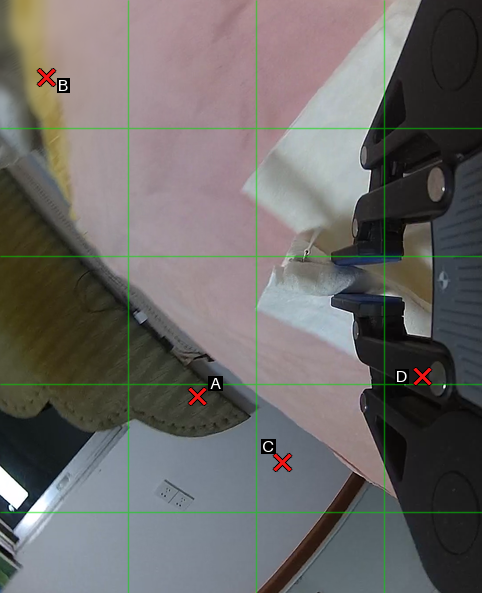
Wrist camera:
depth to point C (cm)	157.6
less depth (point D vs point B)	point D
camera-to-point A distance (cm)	144.8
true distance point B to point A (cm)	134.1
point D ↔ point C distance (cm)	174.6
